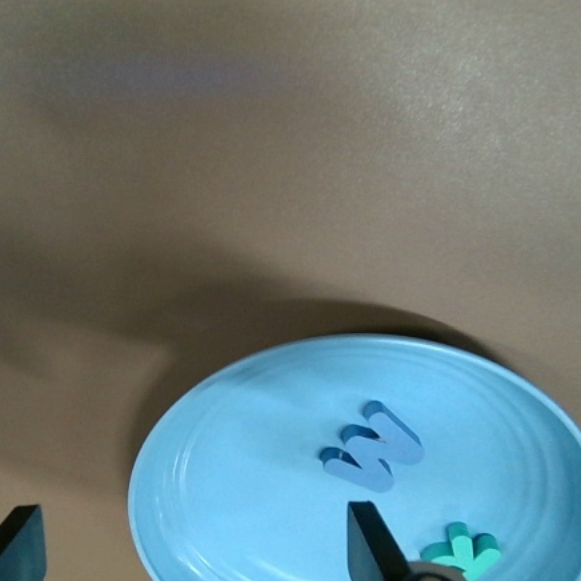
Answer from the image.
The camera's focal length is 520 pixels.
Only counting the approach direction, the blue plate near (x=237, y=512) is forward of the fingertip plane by 80 mm.
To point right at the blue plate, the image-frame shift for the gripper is down.
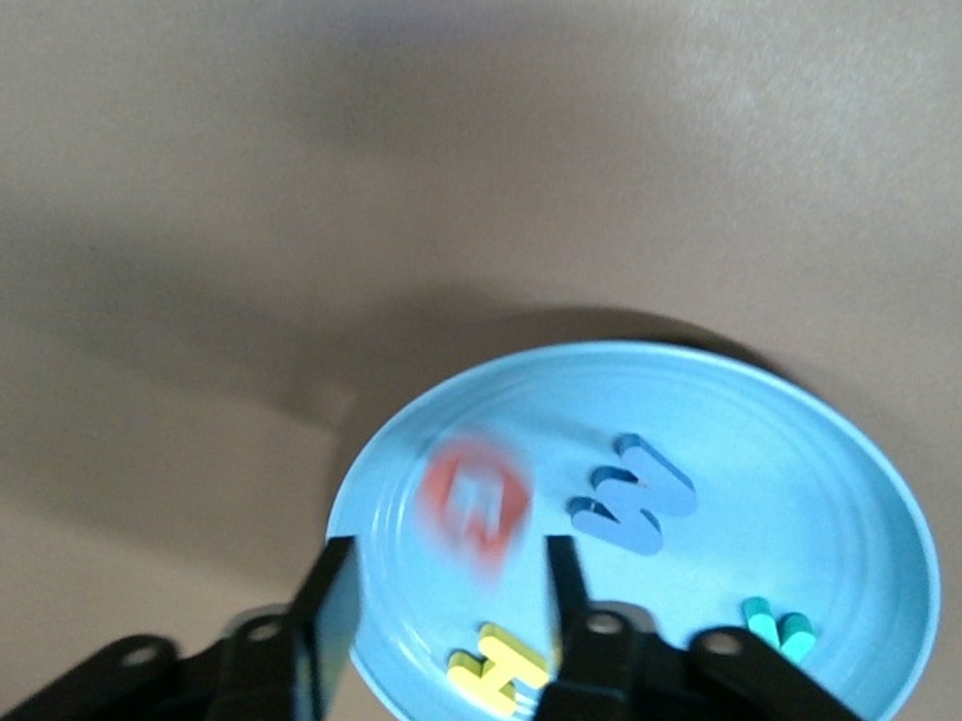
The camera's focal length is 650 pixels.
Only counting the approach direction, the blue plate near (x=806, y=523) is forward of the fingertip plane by 48 mm.
